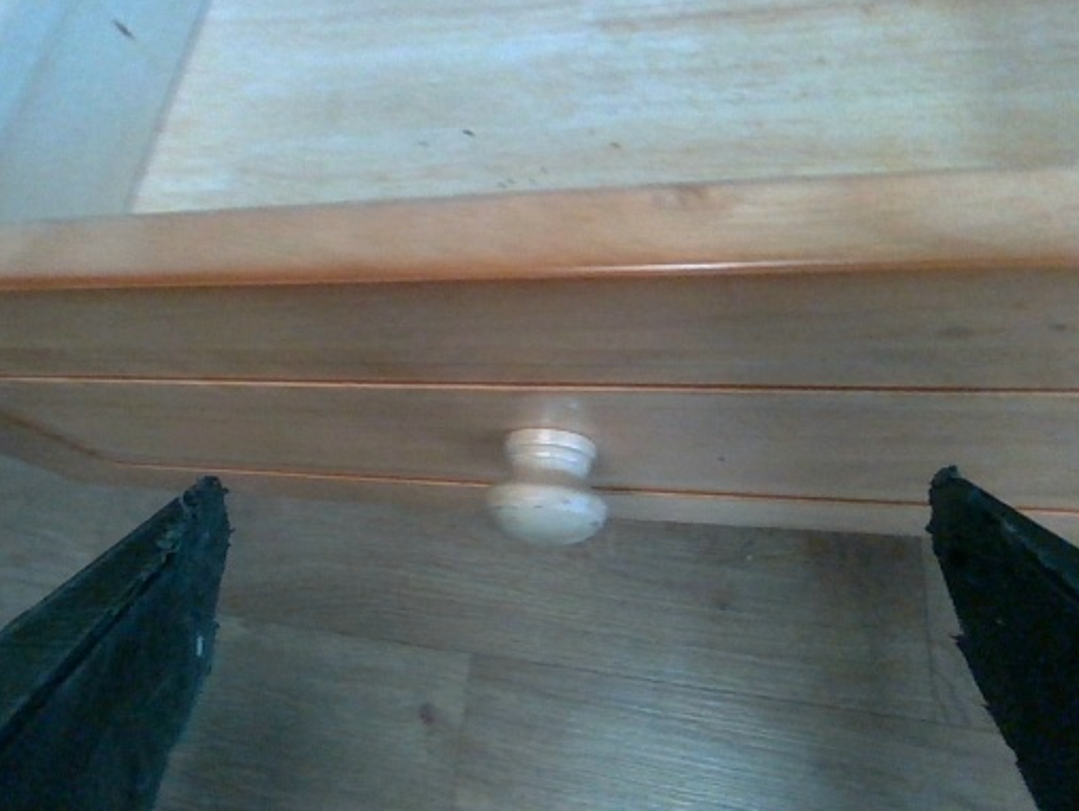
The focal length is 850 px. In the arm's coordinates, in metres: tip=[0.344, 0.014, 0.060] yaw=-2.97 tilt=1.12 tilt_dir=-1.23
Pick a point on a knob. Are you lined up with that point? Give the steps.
Knob: at (549, 487)
Spot straight below the gripper: (749, 765)
Offset right in the image: about -0.016 m
Offset up in the image: about 0.024 m
Image right, in the arm's axes = (cos(yaw), sin(yaw)) = (cos(-2.97), sin(-2.97)) = (-0.985, -0.171)
Image up, in the arm's axes = (-sin(yaw), cos(yaw)) = (0.171, -0.985)
Move = offset right * image right + offset up * image up = -0.016 * (-0.985, -0.171) + 0.024 * (0.171, -0.985) = (0.020, -0.021) m
Goal = tip + move = (0.344, 0.014) + (0.020, -0.021) = (0.364, -0.007) m
Length of the move = sqrt(0.020^2 + (-0.021)^2) = 0.029 m
Lined up (within 0.02 m)? 0.029 >= 0.02, so no
